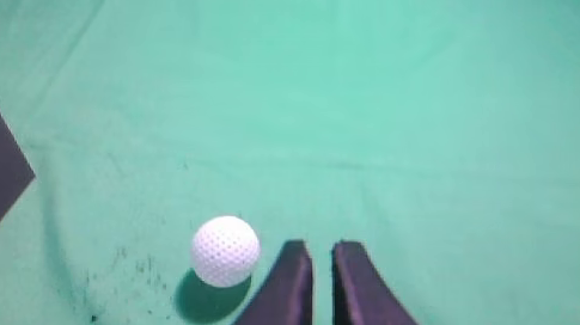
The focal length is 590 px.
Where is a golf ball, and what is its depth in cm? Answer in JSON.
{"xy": [225, 251], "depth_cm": 32.6}
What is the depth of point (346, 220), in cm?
38.1
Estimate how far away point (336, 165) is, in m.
0.42
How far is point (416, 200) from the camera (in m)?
0.39
